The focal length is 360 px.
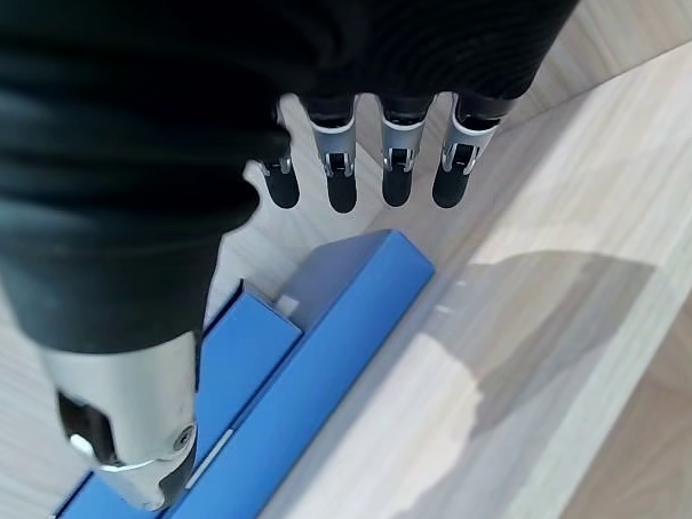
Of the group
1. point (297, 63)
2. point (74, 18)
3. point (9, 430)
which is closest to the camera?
point (74, 18)

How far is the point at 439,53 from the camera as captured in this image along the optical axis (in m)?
0.070

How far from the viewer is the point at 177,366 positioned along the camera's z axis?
0.060 m

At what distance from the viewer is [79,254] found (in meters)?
0.043

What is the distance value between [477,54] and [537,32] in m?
0.011

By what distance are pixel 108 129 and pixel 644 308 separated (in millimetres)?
154

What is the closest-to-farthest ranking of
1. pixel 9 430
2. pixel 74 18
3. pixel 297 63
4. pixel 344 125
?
pixel 74 18
pixel 297 63
pixel 344 125
pixel 9 430

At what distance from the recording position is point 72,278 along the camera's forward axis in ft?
0.146

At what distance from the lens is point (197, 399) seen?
0.200 metres

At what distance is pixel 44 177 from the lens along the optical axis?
3.9 cm

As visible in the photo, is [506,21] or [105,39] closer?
[105,39]

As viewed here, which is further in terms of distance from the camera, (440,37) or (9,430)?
(9,430)

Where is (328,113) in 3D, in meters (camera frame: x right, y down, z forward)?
(-0.006, -0.053, 0.135)

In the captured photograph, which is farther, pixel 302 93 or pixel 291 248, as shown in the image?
pixel 291 248

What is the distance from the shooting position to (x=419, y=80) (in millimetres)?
77

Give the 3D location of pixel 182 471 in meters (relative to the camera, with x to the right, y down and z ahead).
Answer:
(-0.038, 0.049, 0.079)

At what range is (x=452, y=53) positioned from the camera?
0.071 metres

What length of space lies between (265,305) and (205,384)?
0.057 m

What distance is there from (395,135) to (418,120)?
1.1cm

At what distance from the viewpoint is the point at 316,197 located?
453 mm

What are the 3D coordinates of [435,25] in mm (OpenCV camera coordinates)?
(15, -39, 65)

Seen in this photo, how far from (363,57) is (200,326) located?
0.056m

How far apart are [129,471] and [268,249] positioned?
0.368 meters
